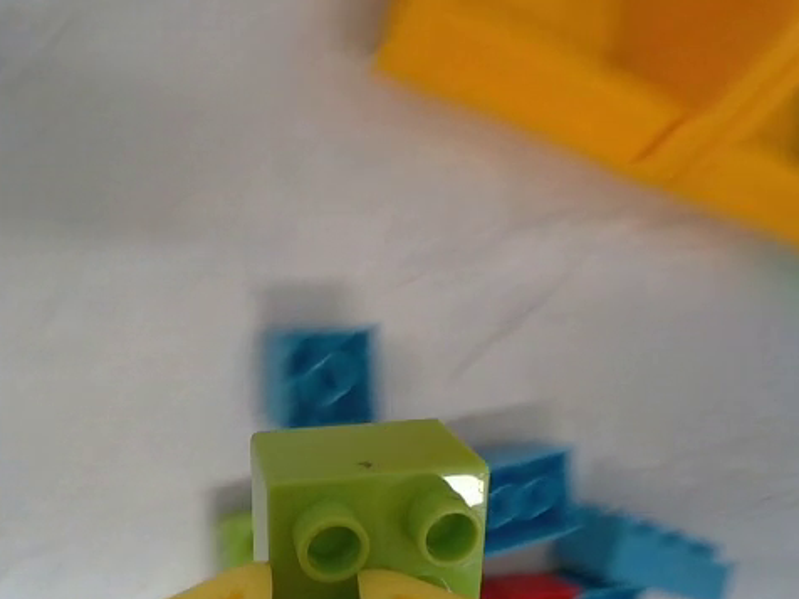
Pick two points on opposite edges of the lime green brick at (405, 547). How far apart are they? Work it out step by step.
Actual size ≈ 2.9 cm
Edge pixels: (269, 558), (482, 542)
Size in the image = √((482 - 269)² + (558 - 542)²) = 214 px
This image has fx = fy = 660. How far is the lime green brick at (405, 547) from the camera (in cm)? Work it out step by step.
Depth = focal length · actual size / size in the image = 660 · 2.9 / 214 = 8.9 cm
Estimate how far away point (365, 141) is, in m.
0.23
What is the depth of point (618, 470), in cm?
27.7
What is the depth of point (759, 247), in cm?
30.6
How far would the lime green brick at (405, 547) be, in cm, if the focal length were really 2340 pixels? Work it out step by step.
Depth = focal length · actual size / size in the image = 2340 · 2.9 / 214 = 31.7 cm
